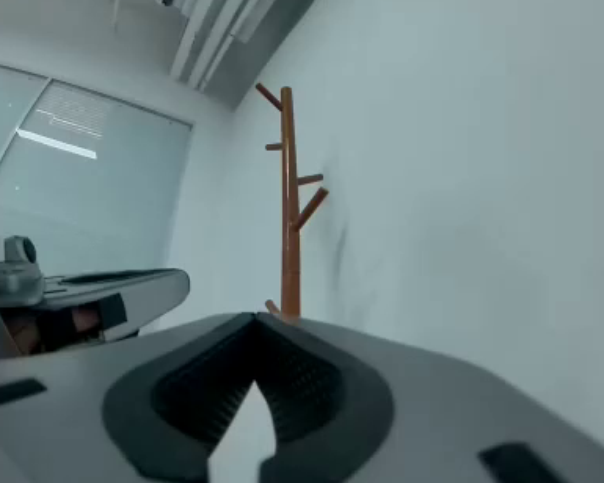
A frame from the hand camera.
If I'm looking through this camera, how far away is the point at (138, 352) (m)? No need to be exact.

0.06 meters

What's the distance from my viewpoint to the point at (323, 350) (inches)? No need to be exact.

3 inches

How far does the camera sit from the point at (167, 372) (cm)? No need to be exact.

6 centimeters

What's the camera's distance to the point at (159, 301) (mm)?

135 millimeters

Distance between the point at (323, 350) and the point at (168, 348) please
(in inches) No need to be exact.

2 inches

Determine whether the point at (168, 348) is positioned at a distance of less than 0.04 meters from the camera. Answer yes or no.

no

